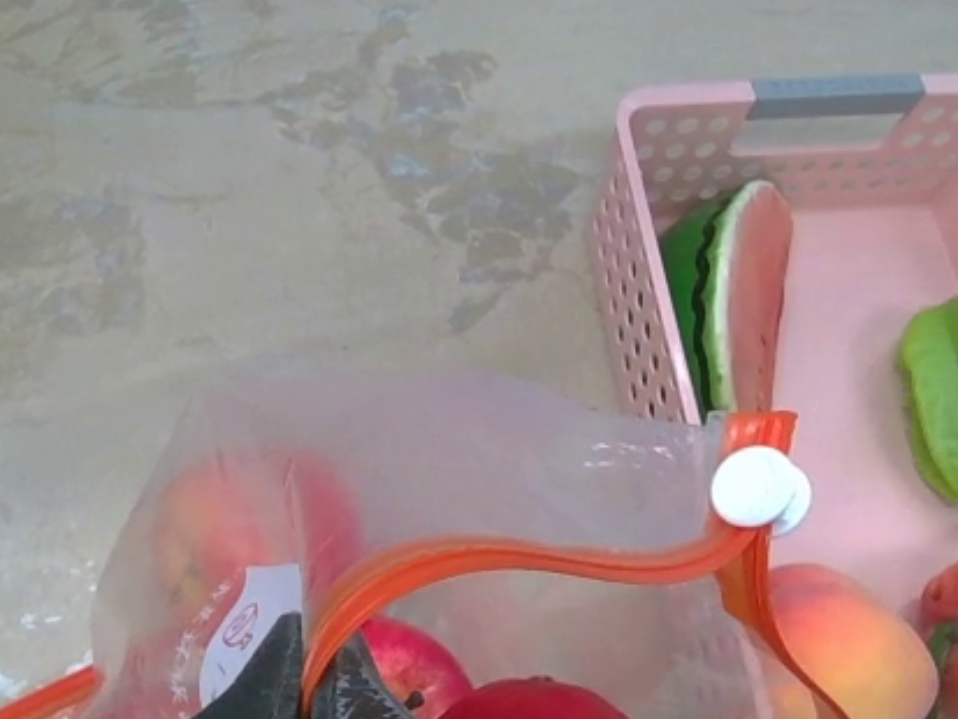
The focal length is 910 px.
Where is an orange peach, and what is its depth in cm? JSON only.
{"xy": [852, 645], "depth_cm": 32.1}
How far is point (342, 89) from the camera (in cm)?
47.7
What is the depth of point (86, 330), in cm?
42.4
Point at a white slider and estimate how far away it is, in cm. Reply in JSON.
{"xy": [759, 488], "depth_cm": 15.8}
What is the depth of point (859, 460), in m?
0.425
